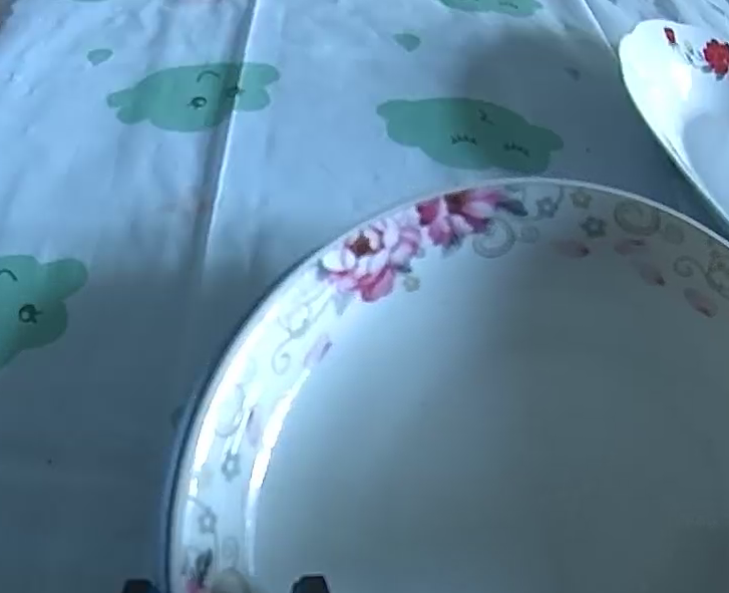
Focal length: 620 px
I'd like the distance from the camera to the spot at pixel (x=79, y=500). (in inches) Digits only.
5.5
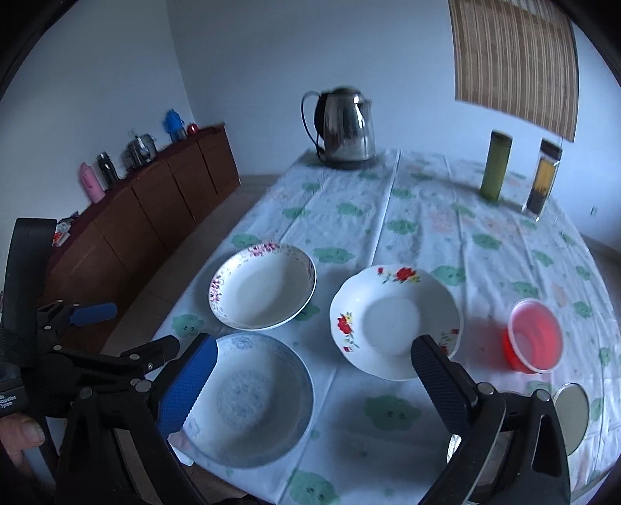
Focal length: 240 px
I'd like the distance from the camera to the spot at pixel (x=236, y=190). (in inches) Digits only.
97.9
